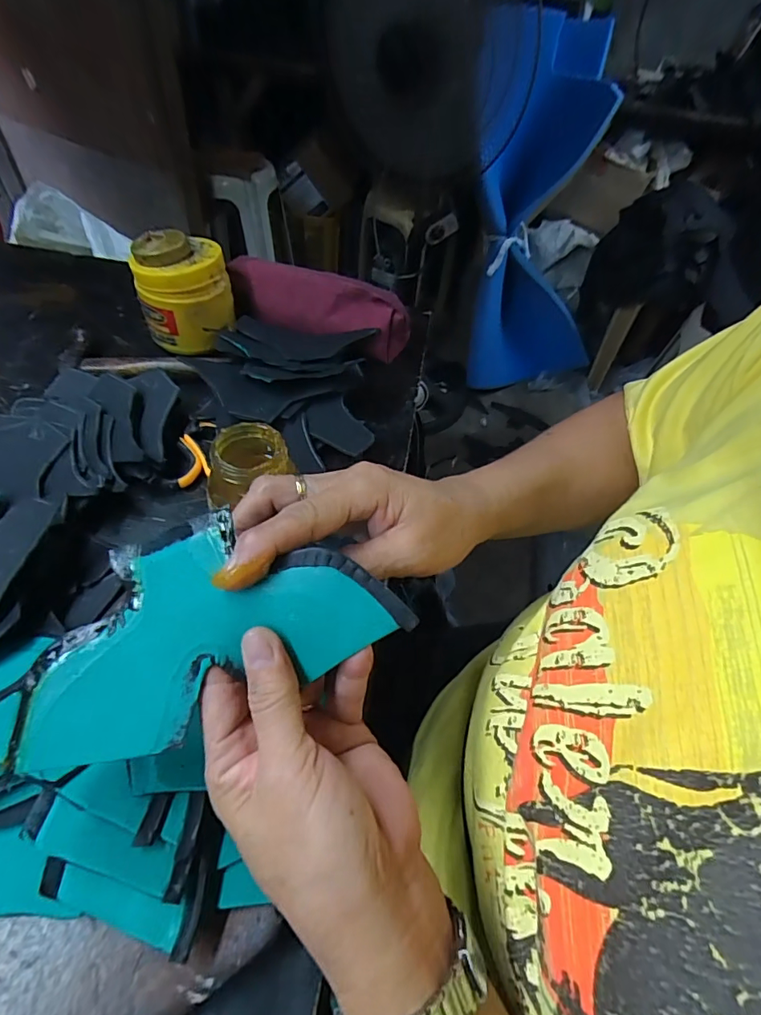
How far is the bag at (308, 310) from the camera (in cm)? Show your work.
Endpoints: (228, 271), (409, 334)
True size ≈ 21.7 cm
Apparent size = √((409 - 228)² + (334 - 271)²) = 192 px
Focal length ≈ 480 px
Distance from the camera = focal length · true size / apparent size = 480 · 21.7 / 192 = 54.2 cm
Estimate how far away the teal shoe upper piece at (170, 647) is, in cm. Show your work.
Endpoints: (0, 774), (368, 573)
True size ≈ 18.5 cm
Apparent size = √((368 - 0)² + (774 - 573)²) = 419 px
Distance from the camera = focal length · true size / apparent size = 480 · 18.5 / 419 = 21.2 cm
